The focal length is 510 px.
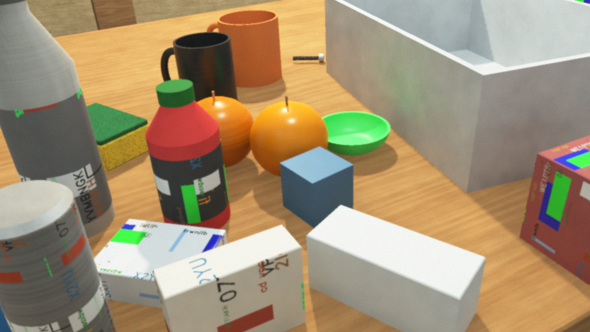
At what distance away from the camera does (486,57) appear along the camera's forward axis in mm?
816

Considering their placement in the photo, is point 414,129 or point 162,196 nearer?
point 162,196

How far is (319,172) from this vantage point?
44.7cm

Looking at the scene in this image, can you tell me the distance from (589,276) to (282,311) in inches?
9.01

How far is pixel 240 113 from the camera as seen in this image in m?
0.53

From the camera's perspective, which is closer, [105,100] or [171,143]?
[171,143]

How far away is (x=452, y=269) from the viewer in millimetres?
326

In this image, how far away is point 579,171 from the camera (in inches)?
14.23

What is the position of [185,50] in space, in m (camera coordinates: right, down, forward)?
(-0.128, -0.135, 0.596)

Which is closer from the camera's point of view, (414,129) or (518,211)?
(518,211)

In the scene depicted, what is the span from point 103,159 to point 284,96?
0.28m

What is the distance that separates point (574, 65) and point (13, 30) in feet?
1.54

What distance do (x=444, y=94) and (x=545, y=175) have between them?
140mm

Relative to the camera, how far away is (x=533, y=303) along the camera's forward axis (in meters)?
0.36

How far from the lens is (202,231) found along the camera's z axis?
41.2 cm

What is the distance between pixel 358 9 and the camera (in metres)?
0.66

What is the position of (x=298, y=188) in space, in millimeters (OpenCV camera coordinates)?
(3, 20, 453)

